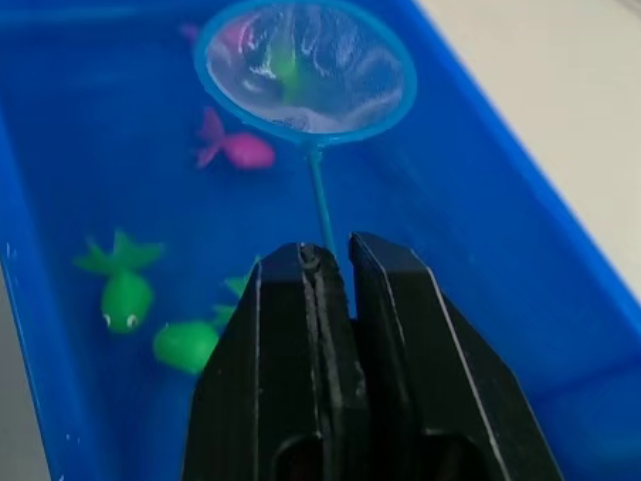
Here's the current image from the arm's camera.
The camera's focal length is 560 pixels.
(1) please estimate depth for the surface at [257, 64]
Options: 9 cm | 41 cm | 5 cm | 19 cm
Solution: 19 cm
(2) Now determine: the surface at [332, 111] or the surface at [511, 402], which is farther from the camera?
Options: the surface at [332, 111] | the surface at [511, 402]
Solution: the surface at [332, 111]
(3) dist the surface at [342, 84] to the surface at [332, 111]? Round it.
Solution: 1 cm
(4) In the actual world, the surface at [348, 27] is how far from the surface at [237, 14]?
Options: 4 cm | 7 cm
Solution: 4 cm
